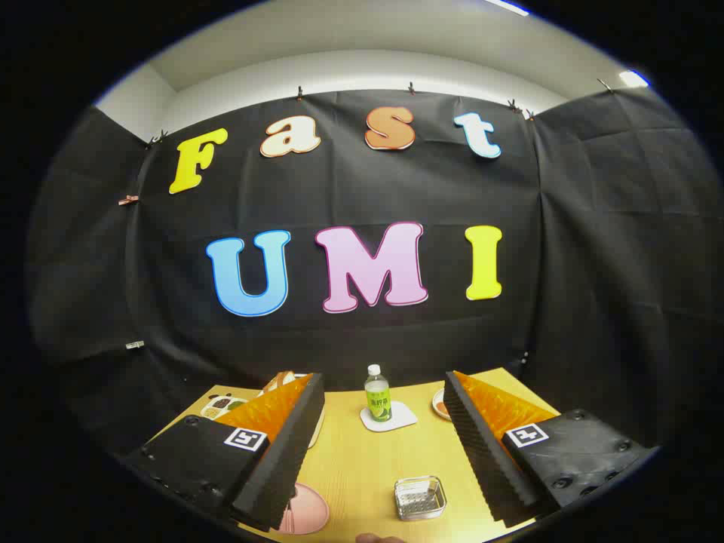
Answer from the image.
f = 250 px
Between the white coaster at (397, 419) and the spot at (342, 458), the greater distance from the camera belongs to the white coaster at (397, 419).
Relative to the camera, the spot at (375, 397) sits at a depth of 53.6 centimeters.
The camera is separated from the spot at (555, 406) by 63.5 centimeters.
